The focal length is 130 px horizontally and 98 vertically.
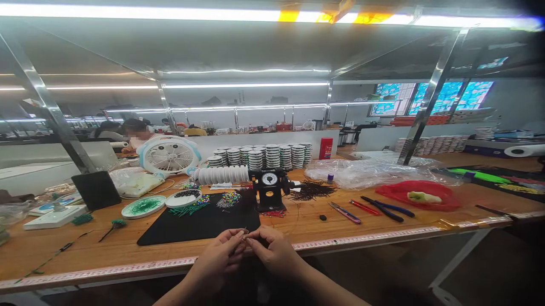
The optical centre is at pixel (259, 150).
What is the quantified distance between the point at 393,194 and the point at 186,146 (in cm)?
92.6

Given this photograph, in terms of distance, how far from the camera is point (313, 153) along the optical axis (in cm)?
86.5

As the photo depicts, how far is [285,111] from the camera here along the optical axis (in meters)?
3.55

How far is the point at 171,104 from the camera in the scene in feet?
10.68

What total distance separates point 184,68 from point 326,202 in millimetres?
1049

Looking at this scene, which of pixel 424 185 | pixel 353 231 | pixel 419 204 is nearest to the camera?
pixel 353 231

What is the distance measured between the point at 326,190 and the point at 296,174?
0.615 ft

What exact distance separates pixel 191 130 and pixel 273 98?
1.89m

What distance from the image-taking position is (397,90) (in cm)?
357.1

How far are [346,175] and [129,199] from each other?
0.87 meters

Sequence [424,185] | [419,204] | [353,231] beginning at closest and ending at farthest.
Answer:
[353,231] → [419,204] → [424,185]

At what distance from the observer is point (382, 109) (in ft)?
15.37

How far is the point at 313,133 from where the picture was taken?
910 mm

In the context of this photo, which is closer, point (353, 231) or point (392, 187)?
point (353, 231)

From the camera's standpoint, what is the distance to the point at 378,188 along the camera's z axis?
51.9 centimetres

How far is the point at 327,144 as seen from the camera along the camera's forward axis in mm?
831

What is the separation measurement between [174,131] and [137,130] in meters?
0.63

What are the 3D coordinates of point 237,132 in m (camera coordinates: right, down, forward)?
(-0.498, -0.551, 3.031)

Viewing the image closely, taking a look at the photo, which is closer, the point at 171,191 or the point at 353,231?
the point at 353,231

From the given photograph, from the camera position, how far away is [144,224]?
38.7 cm

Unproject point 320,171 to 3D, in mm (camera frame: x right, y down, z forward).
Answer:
(288, 134, 640)

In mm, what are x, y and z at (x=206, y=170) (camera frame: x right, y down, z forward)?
(-211, 102, 527)
